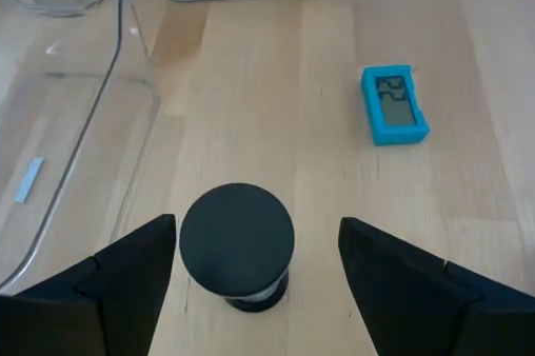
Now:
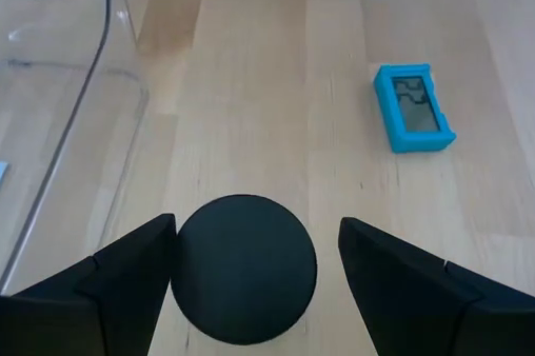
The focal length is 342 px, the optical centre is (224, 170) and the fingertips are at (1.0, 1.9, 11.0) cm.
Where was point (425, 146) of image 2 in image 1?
[403, 139]
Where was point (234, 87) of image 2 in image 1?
[234, 91]
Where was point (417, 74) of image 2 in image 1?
[399, 74]
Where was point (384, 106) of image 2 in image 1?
[368, 104]
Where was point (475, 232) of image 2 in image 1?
[446, 216]
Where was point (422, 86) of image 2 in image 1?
[403, 85]
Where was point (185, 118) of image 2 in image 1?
[191, 119]
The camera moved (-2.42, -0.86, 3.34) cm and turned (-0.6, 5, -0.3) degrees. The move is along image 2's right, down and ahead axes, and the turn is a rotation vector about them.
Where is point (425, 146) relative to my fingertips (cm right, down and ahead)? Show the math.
Same point in image 1: (403, 139)
Lens distortion: small
Corrected for the turn = (403, 139) rotated by (0.6, -5, 0.3) degrees = (367, 138)
Parallax in x = 367 − 425 = -58 px
Pixels from centre = 367 − 224 = 143 px
Depth = (focal length × move right − pixels from centre × move ahead) ÷ parallax = (342 × (-2.42) − 143 × 3.34) ÷ (-58) = (-827.64 − 477.62) ÷ (-58) = -1305.26 ÷ (-58) = 22.5 cm
Right of the camera ≈ 13.4 cm
Down from the camera ≈ -1.6 cm
Offset = (right, down, depth) − fingertips = (13.4, -1.6, 22.5) − (1.0, 1.9, 11.0) = (12.4, -3.5, 11.5) cm
Between the fingers? no
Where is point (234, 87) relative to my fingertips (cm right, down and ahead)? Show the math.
Same point in image 1: (234, 91)
Lens distortion: small
Corrected for the turn = (234, 91) rotated by (0.6, -5, 0.3) degrees = (205, 87)
Parallax in x = 205 − 234 = -29 px
Pixels from centre = 205 − 224 = -19 px
Depth = (focal length × move right − pixels from centre × move ahead) ÷ parallax = (342 × (-2.42) − (-19) × 3.34) ÷ (-29) = (-827.64 − (-63.46)) ÷ (-29) = -764.18 ÷ (-29) = 26.4 cm
Right of the camera = (x − centre x) × depth ÷ focal length = (234 − 224) × 26.4 ÷ 342 = 0.8 cm
Down from the camera = (y − centre y) × depth ÷ focal length = (87 − 170) × 26.4 ÷ 342 = -6.4 cm
Offset = (right, down, depth) − fingertips = (0.8, -6.4, 26.4) − (1.0, 1.9, 11.0) = (-0.2, -8.3, 15.4) cm
Between the fingers? no
